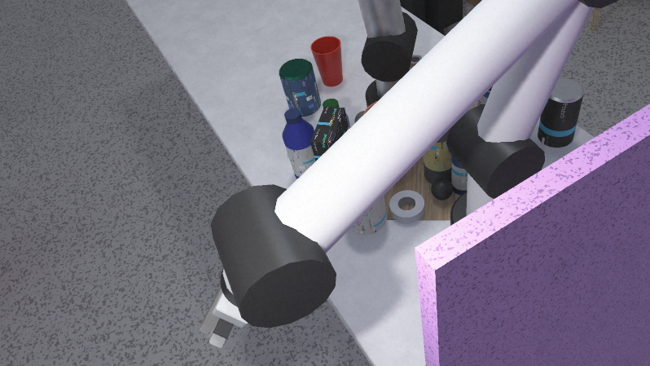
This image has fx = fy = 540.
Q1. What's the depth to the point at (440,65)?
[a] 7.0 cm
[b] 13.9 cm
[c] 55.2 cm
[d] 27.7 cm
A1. [c]

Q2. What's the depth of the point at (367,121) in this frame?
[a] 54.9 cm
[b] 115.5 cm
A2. [a]

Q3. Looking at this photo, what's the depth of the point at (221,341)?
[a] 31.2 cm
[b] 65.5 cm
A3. [b]

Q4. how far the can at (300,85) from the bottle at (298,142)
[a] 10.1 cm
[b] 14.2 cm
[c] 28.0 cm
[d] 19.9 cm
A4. [d]

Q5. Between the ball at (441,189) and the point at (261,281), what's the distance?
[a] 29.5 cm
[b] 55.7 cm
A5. [b]

